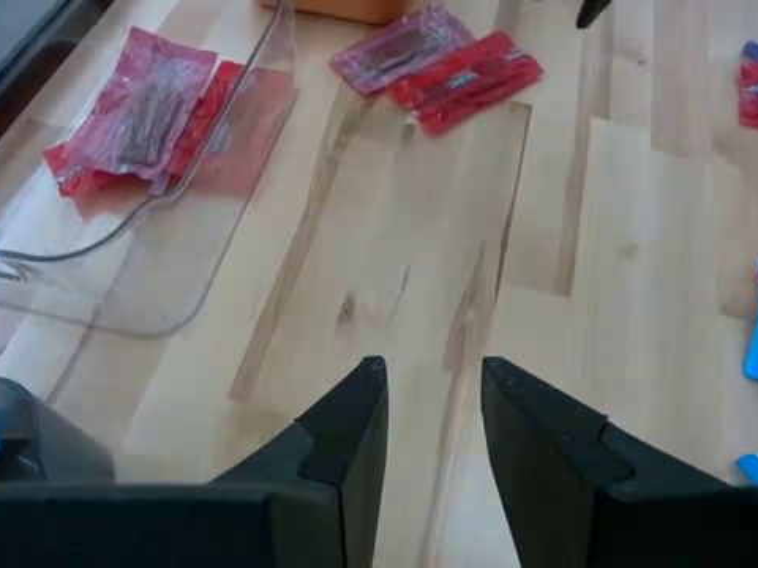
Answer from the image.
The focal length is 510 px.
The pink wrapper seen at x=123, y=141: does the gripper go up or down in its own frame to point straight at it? up
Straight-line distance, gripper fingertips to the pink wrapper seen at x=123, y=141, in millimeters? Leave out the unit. 306
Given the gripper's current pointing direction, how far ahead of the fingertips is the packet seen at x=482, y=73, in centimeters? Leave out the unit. 32.4
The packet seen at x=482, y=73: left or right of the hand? right
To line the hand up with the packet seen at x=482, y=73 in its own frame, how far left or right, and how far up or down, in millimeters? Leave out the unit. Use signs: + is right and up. (59, 77)
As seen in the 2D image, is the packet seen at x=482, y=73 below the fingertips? no
